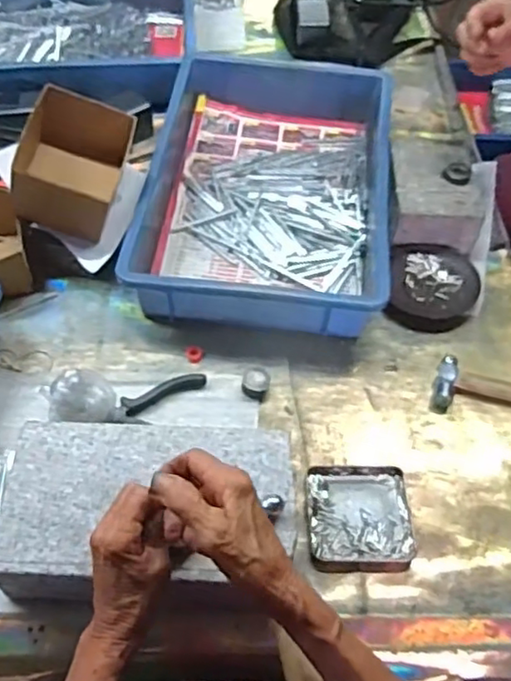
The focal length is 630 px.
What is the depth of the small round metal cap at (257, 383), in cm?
67.0
